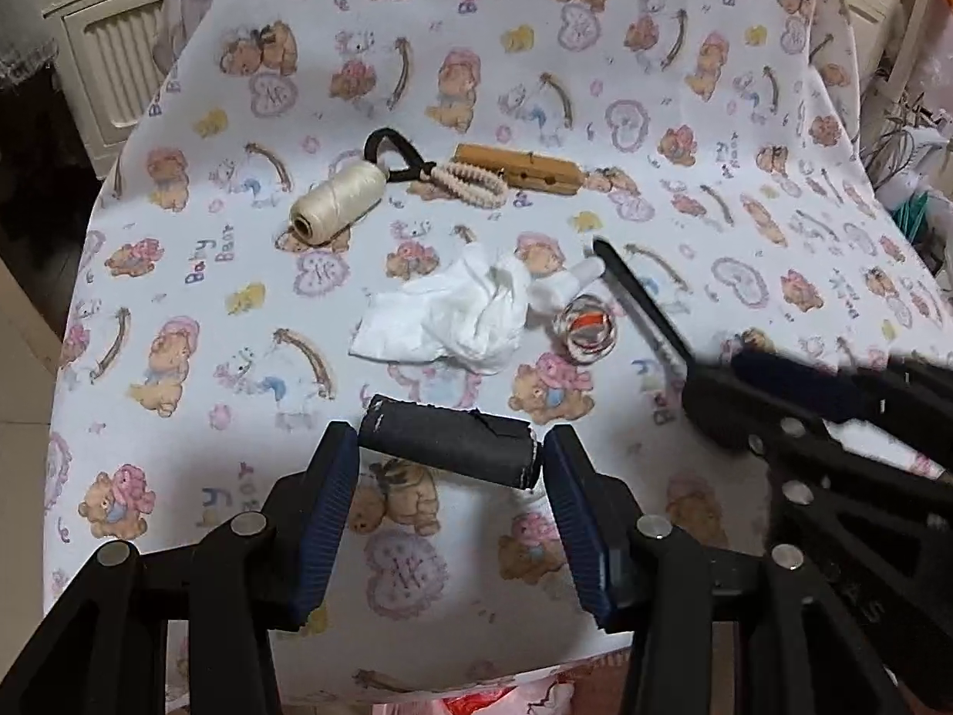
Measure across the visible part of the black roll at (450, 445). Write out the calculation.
Physical size ≈ 1.7 cm
Edge pixels: (445, 470), (459, 410)
Size in pixels = √((459 - 445)² + (470 - 410)²) = 62 px
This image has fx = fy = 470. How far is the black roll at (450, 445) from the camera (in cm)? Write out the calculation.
Depth = focal length · physical size / size in pixels = 470 · 1.7 / 62 = 12.9 cm
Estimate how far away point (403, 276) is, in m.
0.204
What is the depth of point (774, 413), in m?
0.113
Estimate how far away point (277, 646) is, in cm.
10.8
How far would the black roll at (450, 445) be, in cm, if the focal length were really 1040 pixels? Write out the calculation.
Depth = focal length · physical size / size in pixels = 1040 · 1.7 / 62 = 28.5 cm
